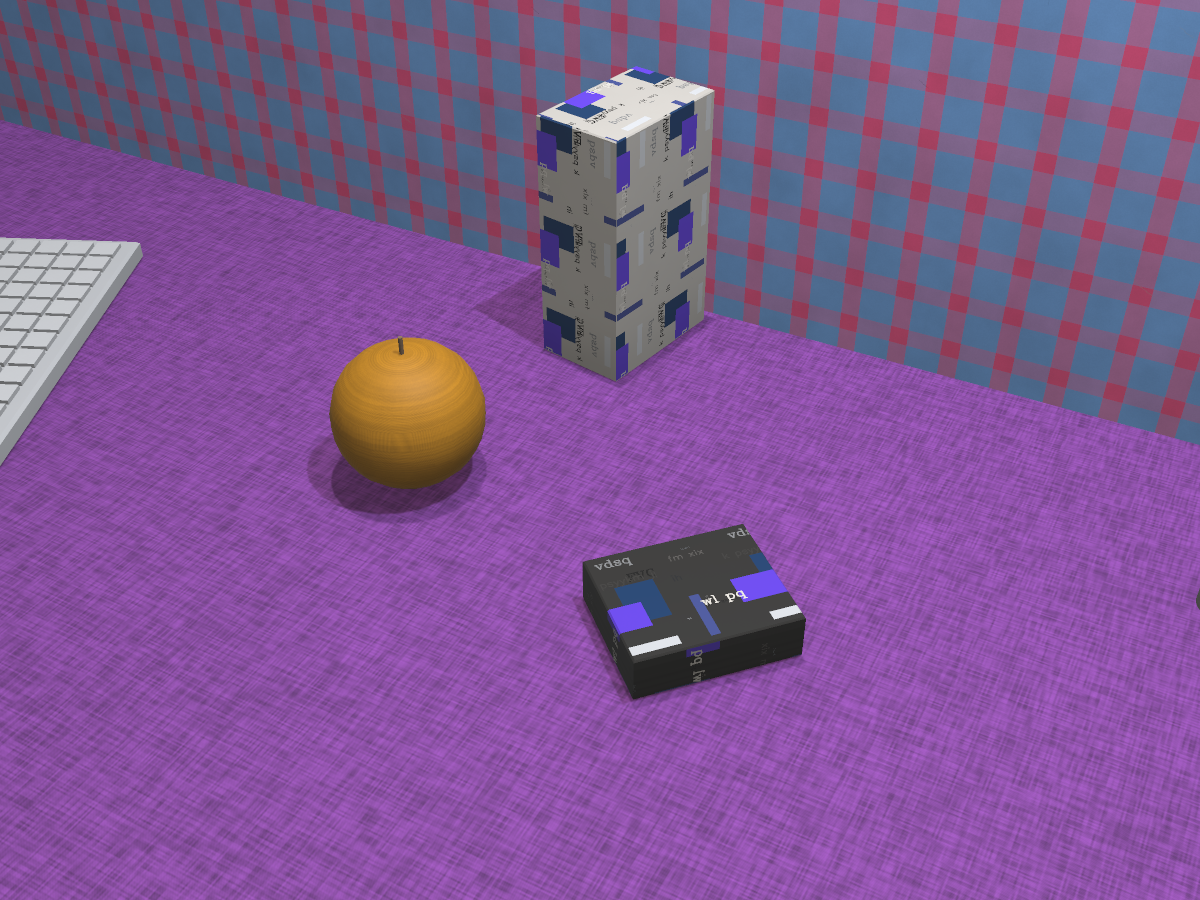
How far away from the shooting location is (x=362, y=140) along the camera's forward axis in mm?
1198

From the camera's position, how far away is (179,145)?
4.310 ft

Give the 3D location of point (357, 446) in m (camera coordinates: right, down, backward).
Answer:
(-0.127, -0.002, -0.721)

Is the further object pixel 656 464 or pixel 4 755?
pixel 656 464

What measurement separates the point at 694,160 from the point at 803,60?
0.645 feet

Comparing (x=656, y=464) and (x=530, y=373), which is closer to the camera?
(x=656, y=464)

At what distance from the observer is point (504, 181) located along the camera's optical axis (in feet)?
3.763

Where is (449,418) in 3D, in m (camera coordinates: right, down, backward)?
(-0.078, -0.016, -0.719)

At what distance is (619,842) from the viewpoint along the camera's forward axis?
0.575 m

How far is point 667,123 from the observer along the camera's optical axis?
777 mm

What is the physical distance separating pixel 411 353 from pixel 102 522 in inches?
7.49

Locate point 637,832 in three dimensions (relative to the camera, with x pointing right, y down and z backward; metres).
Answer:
(0.016, 0.160, -0.579)

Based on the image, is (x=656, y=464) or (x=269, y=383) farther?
(x=269, y=383)

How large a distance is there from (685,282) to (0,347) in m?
0.424

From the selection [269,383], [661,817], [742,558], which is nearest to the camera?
[661,817]

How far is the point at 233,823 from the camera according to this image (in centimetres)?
58.3

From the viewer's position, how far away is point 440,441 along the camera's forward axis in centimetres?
71.9

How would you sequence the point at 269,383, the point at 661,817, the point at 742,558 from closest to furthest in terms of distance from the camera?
the point at 661,817, the point at 742,558, the point at 269,383

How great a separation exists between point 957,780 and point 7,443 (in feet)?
1.788

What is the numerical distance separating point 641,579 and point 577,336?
0.225m

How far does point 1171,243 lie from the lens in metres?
0.906

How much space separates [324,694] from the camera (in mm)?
641

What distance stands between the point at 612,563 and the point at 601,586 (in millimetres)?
17
